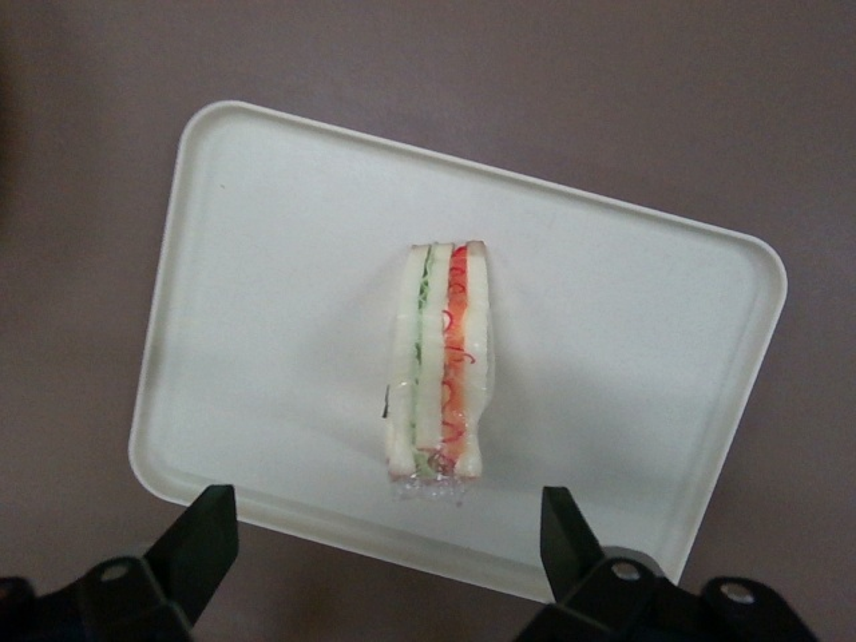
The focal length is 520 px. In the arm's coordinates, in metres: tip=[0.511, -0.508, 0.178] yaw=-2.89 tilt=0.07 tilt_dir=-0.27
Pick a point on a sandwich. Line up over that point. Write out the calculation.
Sandwich: at (438, 380)
Where the gripper would land: (418, 404)
Offset right in the picture ≈ 0.009 m
Offset up in the picture ≈ 0.011 m
Picture right, in the arm's axes = (cos(yaw), sin(yaw)) = (cos(-2.89), sin(-2.89)) = (-0.969, -0.249)
Picture up, in the arm's axes = (-sin(yaw), cos(yaw)) = (0.249, -0.969)
Move = offset right * picture right + offset up * picture up = 0.009 * (-0.969, -0.249) + 0.011 * (0.249, -0.969) = (-0.006, -0.013) m
Goal = tip + move = (0.511, -0.508) + (-0.006, -0.013) = (0.505, -0.521) m
Length of the move = sqrt((-0.006)^2 + (-0.013)^2) = 0.014 m
Lined up before the move (within 0.02 m)? 0.014 < 0.02, so yes
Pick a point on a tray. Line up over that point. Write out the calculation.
Tray: at (268, 281)
Where the gripper would land: (418, 404)
Offset right in the picture ≈ -0.101 m
Offset up in the picture ≈ 0.060 m
Picture right, in the arm's axes = (cos(yaw), sin(yaw)) = (cos(-2.89), sin(-2.89)) = (-0.969, -0.249)
Picture up, in the arm's axes = (-sin(yaw), cos(yaw)) = (0.249, -0.969)
Move = offset right * picture right + offset up * picture up = -0.101 * (-0.969, -0.249) + 0.060 * (0.249, -0.969) = (0.113, -0.033) m
Goal = tip + move = (0.511, -0.508) + (0.113, -0.033) = (0.624, -0.541) m
Length of the move = sqrt(0.113^2 + (-0.033)^2) = 0.118 m
Lined up before the move (within 0.02 m)? 0.118 >= 0.02, so no
